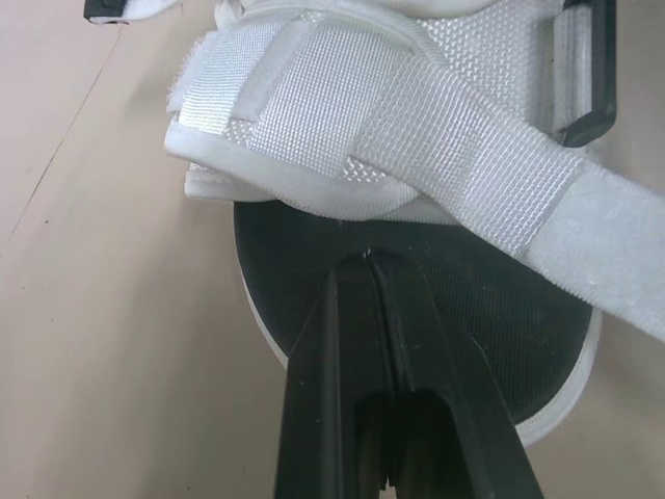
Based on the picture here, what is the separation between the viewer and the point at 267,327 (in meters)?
0.109

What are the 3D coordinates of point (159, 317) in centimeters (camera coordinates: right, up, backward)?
(-5.7, -2.3, -13.3)

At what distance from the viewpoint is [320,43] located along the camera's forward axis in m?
0.090

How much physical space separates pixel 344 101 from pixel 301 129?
11mm

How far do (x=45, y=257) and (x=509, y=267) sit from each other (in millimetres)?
168

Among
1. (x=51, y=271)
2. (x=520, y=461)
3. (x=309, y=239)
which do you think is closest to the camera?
(x=520, y=461)

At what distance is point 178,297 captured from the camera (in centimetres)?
13.3

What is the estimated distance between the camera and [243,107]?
0.292ft

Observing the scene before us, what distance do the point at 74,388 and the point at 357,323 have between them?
0.384ft

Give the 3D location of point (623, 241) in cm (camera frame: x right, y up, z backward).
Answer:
(5.3, 0.1, -7.4)

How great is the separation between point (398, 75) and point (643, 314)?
0.065 metres

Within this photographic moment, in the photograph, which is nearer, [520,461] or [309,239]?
[520,461]

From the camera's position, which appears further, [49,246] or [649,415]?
[49,246]

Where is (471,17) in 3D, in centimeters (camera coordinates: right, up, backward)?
(3.1, 5.3, -9.2)

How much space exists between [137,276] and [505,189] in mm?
122

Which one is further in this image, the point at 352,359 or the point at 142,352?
the point at 142,352

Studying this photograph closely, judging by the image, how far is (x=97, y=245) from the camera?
154mm

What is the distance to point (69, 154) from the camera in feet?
0.617

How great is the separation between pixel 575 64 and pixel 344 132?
0.050m

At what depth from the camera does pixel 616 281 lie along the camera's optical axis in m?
0.075

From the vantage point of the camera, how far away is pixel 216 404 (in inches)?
4.52

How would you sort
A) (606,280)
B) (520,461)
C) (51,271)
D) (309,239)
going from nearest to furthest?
(520,461) < (606,280) < (309,239) < (51,271)

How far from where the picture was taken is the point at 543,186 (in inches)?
3.09
